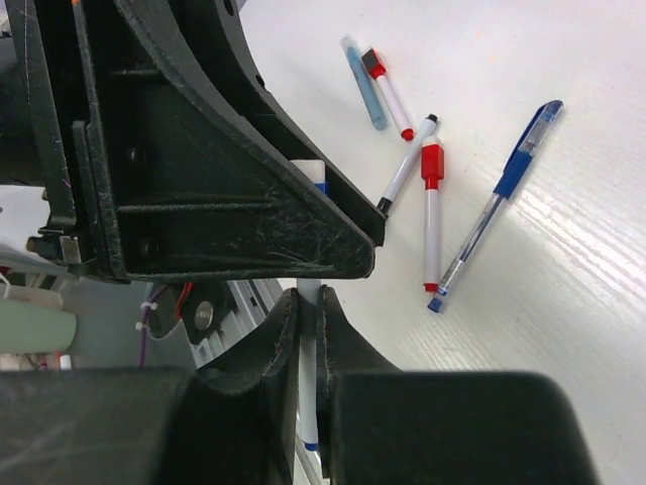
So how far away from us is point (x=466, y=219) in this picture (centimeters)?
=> It's about 26.2 centimeters away.
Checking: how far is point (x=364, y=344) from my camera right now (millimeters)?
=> Point (x=364, y=344) sits about 91 millimeters away.
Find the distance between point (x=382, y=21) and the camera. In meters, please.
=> Approximately 0.367 meters.
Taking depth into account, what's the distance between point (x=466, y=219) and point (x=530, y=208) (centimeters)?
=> 3.9 centimeters
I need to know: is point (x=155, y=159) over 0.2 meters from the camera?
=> No.
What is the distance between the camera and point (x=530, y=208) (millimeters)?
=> I'd say 238 millimeters.
